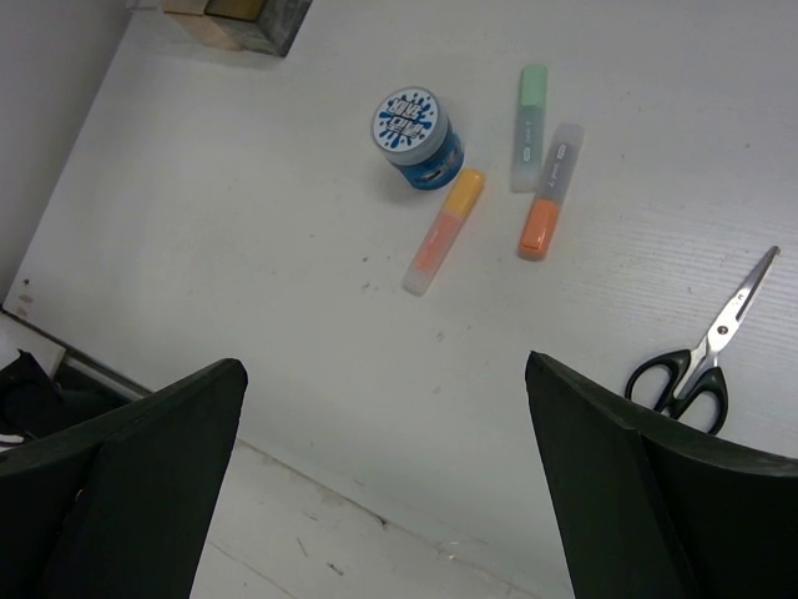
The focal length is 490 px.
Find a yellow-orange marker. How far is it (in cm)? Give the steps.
Location: (466, 190)
Edges: (410, 292), (477, 171)
Size in the image = sqrt((477 - 410)**2 + (292 - 171)**2) = 138 px
Real size ~ 12.2 cm
Distance = focal length * real size / size in the image = 490 * 12.2 / 138 = 43.3 cm
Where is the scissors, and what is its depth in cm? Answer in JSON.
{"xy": [693, 371], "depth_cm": 34.7}
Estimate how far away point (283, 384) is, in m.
0.48
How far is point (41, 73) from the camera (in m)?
0.68
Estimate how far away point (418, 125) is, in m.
0.40
